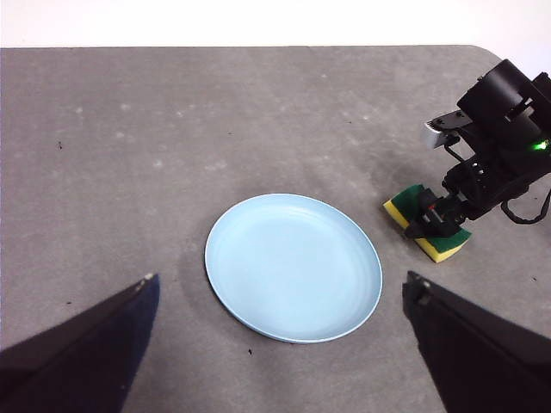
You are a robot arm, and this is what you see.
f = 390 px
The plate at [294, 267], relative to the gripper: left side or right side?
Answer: Right.
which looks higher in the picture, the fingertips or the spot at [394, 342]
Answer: The fingertips.
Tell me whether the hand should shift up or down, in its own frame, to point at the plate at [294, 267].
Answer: Down.
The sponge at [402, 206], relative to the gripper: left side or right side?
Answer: Right.
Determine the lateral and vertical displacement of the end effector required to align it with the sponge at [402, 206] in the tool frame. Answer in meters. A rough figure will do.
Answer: 0.16m to the right / 0.11m down.
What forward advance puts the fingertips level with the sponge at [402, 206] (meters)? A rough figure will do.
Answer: Approximately 0.37m.
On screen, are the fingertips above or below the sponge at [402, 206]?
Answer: Below.
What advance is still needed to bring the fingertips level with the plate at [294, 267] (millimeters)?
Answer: Approximately 285mm.
